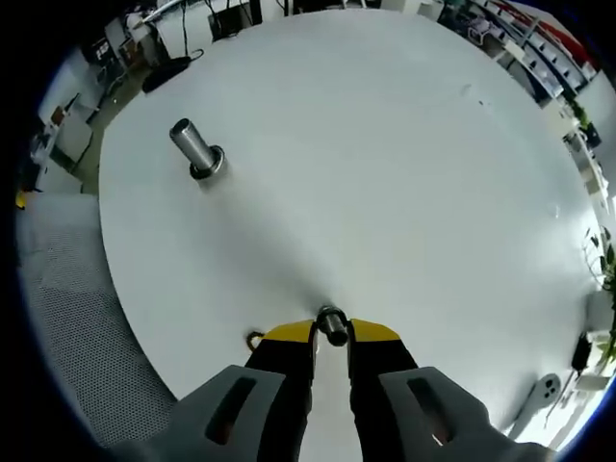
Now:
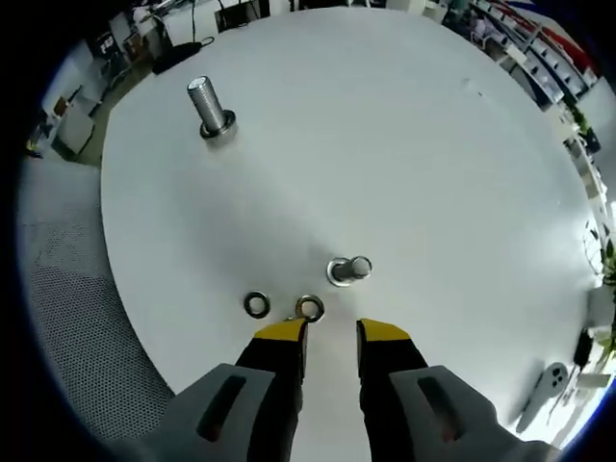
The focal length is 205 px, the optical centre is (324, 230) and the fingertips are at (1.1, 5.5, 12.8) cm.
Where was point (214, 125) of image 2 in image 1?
[203, 165]
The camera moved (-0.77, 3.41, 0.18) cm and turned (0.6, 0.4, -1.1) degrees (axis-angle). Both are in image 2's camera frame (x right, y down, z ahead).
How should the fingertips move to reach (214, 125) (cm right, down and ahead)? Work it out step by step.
Match in image 1: (203, 165)
Lens distortion: too large to triangulate
Estimated depth ≈ 13.4 cm
Right of the camera ≈ -9.1 cm
Down from the camera ≈ -8.7 cm
Offset = (right, down, depth) - fingertips = (-9.1, -8.7, 13.4) - (1.1, 5.5, 12.8) = (-10.2, -14.2, 0.6) cm
Between the fingers? no
